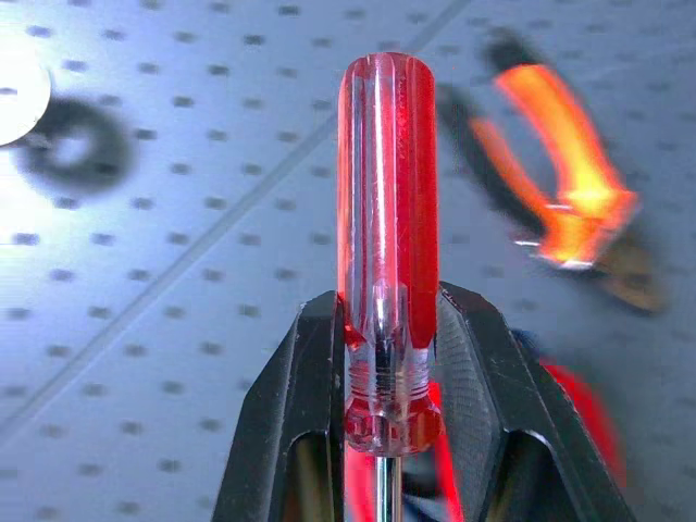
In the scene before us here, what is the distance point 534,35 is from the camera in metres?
0.258

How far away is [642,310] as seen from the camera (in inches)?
9.54

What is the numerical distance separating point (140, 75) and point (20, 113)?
0.065m

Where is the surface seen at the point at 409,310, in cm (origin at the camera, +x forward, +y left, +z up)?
(9.4, -1.3, -1.0)

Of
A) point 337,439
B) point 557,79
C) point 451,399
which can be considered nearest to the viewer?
point 337,439

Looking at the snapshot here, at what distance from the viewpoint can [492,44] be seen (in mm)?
255

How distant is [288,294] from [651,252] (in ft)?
0.685

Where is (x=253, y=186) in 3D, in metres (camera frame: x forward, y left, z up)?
(0.232, 0.050, 0.042)

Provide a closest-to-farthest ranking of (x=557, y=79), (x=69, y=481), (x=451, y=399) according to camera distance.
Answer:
(x=451, y=399) < (x=69, y=481) < (x=557, y=79)

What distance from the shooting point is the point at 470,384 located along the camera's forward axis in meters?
0.070

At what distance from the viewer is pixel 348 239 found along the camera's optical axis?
99mm

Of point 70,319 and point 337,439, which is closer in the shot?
point 337,439

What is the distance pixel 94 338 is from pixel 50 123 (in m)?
0.118

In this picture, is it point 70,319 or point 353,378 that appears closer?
point 353,378

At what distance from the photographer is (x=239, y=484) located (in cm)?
5.6

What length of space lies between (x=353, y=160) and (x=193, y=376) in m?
0.165

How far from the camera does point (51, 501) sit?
20.9 cm

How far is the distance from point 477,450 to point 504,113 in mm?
227

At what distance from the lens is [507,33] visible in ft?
0.842

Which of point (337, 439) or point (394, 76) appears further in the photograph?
point (394, 76)

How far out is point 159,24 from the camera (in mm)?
239

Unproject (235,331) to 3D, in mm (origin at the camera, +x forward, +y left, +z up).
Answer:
(223, 58, -34)

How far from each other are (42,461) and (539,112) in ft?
1.043
